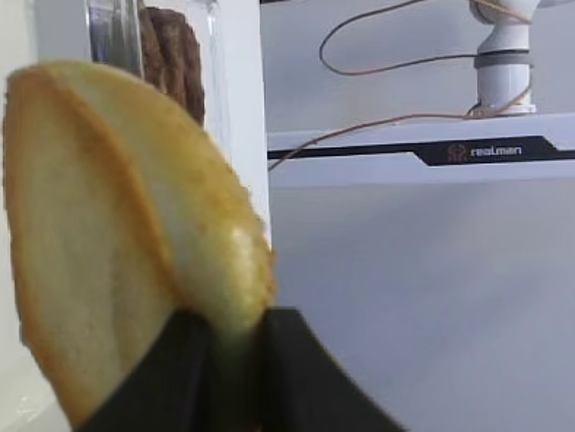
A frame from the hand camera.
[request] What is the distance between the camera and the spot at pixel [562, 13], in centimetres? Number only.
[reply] 142.3
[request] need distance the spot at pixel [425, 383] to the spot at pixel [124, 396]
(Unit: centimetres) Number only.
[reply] 187.5
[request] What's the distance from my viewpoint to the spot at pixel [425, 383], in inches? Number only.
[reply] 73.9
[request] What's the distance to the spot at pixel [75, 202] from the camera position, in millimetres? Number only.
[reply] 128
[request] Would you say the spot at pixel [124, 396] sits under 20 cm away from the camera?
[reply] Yes.
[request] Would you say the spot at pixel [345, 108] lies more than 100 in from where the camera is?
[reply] No.
